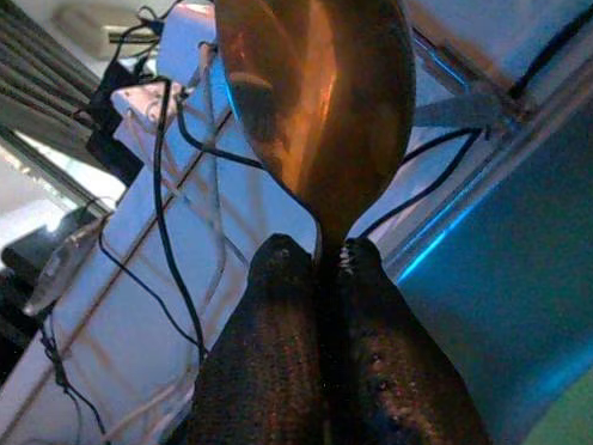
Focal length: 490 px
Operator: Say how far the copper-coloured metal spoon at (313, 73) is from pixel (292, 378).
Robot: The distance of the copper-coloured metal spoon at (313, 73) from pixel (292, 378) is about 62 millimetres.
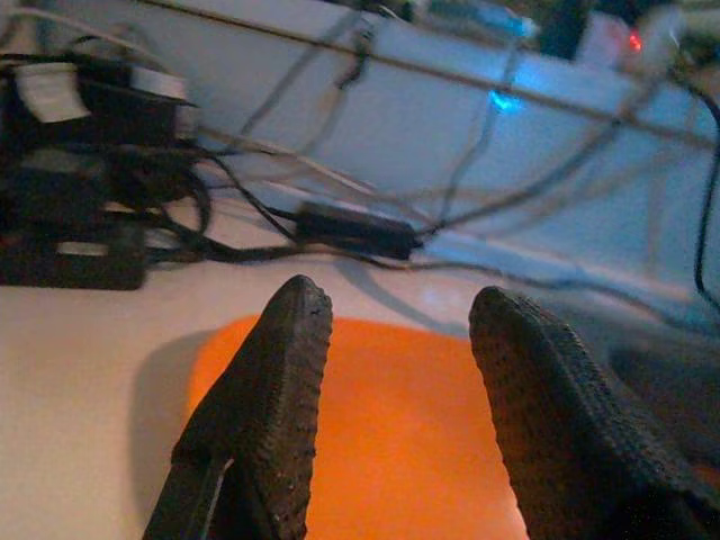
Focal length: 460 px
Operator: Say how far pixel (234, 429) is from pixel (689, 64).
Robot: The distance of pixel (234, 429) from pixel (689, 64) is about 569 millimetres.
